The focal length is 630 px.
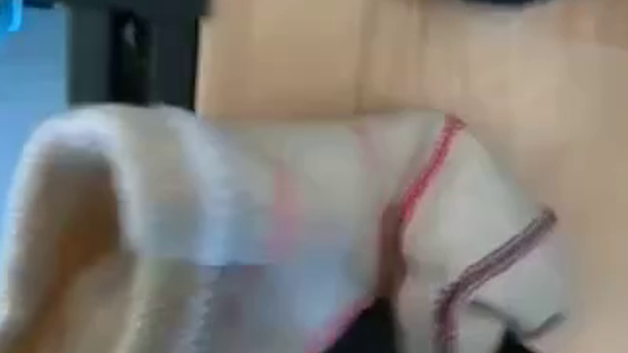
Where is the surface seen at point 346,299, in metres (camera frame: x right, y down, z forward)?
(0.005, 0.018, 0.092)

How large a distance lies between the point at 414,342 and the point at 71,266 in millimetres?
48

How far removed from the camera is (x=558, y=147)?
101 millimetres

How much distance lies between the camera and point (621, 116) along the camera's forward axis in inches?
3.95

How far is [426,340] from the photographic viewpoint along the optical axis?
8.9 cm

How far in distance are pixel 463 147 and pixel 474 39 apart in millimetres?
18

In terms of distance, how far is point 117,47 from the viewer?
86 mm

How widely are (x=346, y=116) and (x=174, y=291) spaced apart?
0.121 feet

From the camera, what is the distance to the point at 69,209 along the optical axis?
83mm

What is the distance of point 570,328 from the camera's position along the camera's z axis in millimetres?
106

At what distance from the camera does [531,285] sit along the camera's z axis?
9.2 cm

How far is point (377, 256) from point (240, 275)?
0.02m

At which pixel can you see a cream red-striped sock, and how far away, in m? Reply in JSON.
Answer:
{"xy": [231, 281], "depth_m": 0.085}

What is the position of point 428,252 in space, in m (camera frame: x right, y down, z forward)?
(0.016, 0.011, 0.090)

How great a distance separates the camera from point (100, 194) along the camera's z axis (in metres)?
0.08
